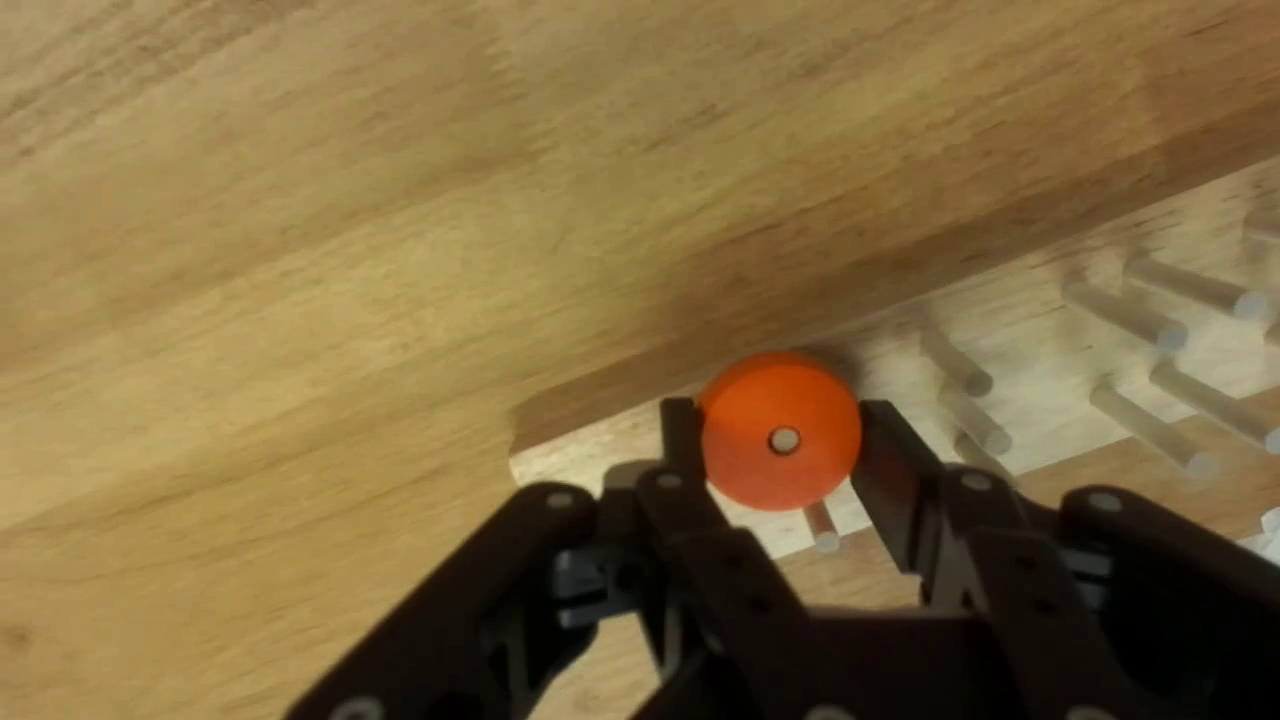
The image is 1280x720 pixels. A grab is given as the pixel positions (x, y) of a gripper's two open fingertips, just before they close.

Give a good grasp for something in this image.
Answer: [[937, 462], [1025, 355]]

